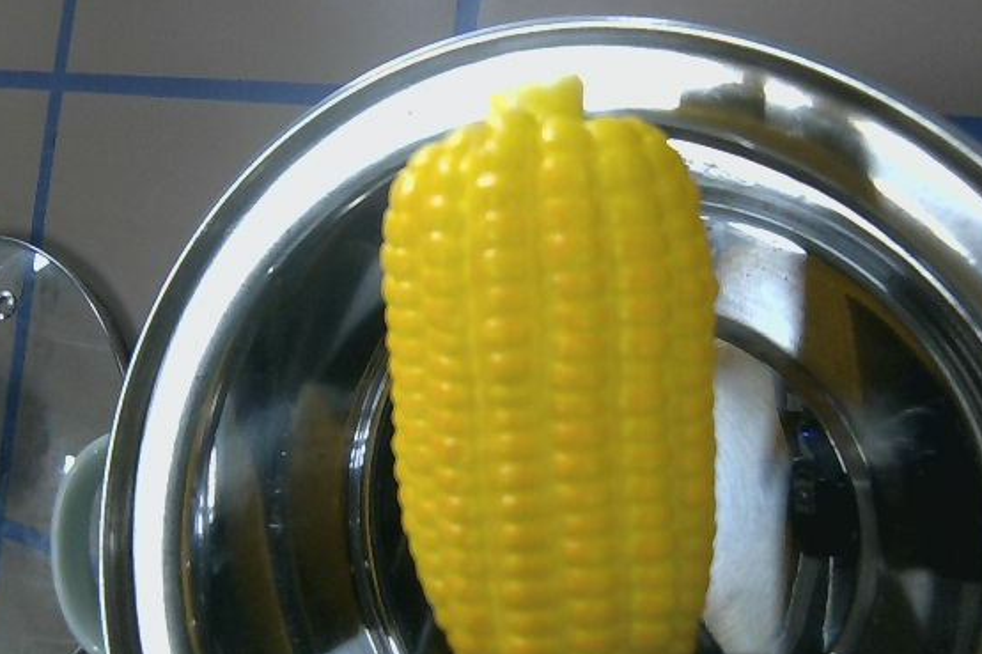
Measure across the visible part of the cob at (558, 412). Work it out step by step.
Real size ≈ 4.7 cm
Endpoints: (394, 412), (711, 412)
Size in the image = 711 - 394 = 317 px
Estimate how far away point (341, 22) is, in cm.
35.6
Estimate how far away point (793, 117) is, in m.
0.160
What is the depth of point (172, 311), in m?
0.210
